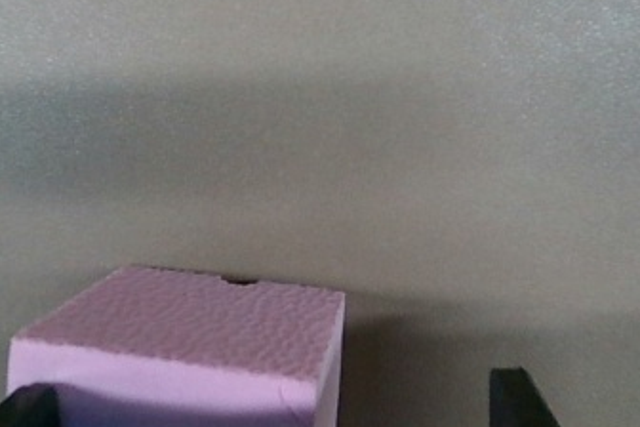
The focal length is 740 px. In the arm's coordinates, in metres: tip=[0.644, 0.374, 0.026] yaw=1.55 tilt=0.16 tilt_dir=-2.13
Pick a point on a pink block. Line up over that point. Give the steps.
Pink block: at (187, 414)
Going straight down, the gripper lands at: (276, 380)
Error right in the image ≈ -0.009 m
Error up in the image ≈ 0.006 m, ignoring height (the point only appears below the landing spot because of the viewpoint)
Image right, in the arm's axes = (cos(yaw), sin(yaw)) = (cos(1.55), sin(1.55)) = (0.021, 1.000)
Image up, in the arm's axes = (-sin(yaw), cos(yaw)) = (-1.000, 0.021)
Move = error right × image right + error up × image up = -0.009 × (0.021, 1.000) + 0.006 × (-1.000, 0.021) = (-0.006, -0.009) m
Target = tip + move = (0.644, 0.374) + (-0.006, -0.009) = (0.638, 0.365) m
Length of the move = √((-0.006)² + (-0.009)²) = 0.011 m
Lined up before the move (within 0.02 m)? 0.011 < 0.02, so yes
